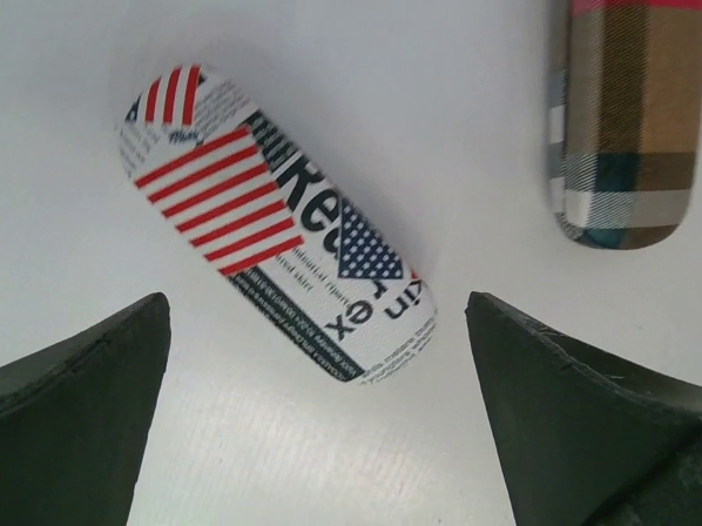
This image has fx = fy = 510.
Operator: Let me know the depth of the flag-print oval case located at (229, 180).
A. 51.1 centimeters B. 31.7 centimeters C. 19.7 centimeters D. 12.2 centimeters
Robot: C. 19.7 centimeters
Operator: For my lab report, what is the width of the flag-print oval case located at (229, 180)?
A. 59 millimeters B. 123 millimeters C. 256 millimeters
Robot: A. 59 millimeters
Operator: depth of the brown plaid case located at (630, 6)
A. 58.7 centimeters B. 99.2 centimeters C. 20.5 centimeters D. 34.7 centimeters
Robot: C. 20.5 centimeters
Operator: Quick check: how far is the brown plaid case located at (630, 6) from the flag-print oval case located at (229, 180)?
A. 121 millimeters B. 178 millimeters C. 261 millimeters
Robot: B. 178 millimeters
